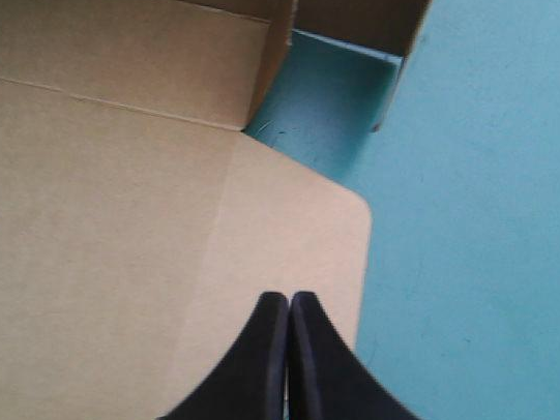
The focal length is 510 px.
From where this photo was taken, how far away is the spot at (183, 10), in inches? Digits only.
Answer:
14.8
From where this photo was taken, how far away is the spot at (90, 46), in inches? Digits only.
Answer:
14.0
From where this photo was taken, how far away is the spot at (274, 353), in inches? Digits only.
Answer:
3.6
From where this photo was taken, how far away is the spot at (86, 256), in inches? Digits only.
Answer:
11.8
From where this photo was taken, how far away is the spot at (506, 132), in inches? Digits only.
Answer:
14.6
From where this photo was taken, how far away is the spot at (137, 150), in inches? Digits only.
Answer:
13.0
